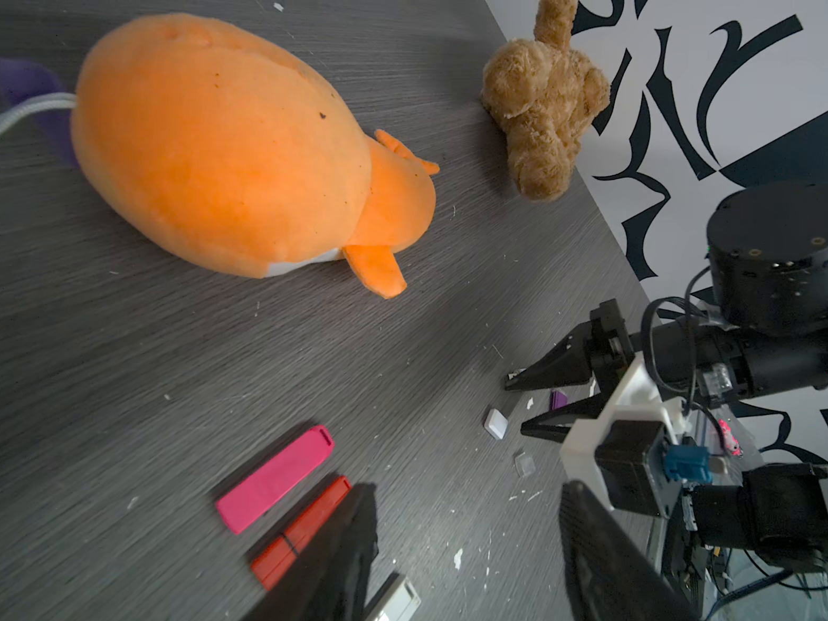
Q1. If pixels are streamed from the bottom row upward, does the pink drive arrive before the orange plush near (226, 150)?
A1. Yes.

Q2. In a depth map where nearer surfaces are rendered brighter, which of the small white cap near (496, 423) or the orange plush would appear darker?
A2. The small white cap.

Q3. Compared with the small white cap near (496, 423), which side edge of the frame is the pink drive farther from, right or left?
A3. Right.

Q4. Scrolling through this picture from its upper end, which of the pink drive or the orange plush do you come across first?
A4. The orange plush.

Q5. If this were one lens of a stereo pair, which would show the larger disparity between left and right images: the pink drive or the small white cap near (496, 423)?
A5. The pink drive.

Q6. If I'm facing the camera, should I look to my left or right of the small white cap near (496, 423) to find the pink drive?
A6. Right.

